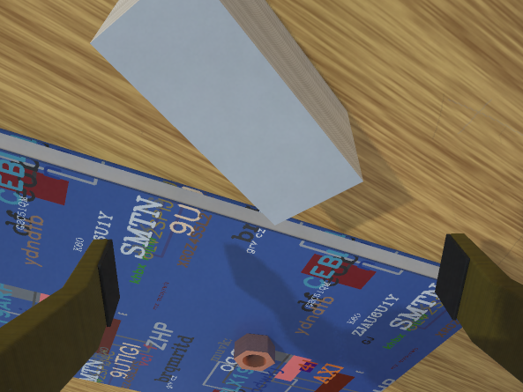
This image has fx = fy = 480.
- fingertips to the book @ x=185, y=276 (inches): 3.4
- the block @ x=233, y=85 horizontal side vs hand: left
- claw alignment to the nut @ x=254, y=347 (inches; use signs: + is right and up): (-0.1, -3.7)
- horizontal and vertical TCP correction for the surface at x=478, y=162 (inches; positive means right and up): (3.3, 0.6)
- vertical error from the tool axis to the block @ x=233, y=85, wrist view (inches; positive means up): 2.3
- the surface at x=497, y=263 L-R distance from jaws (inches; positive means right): 4.4
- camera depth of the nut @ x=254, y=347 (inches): 9.8
